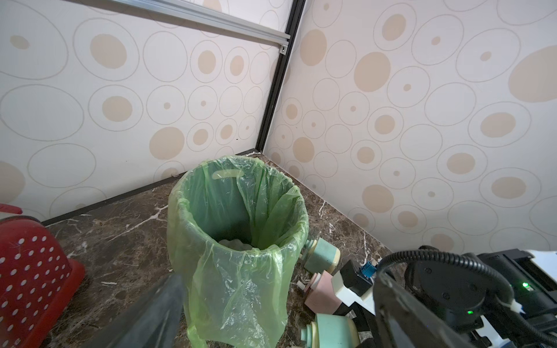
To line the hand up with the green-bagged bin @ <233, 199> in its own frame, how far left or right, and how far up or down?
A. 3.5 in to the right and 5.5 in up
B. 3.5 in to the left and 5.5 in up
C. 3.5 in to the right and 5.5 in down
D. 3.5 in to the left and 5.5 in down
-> D
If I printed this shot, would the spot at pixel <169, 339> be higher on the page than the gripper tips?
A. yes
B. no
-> B
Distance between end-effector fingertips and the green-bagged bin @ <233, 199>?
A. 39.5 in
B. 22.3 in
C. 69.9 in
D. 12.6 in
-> D
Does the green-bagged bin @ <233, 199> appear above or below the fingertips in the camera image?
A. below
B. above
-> B
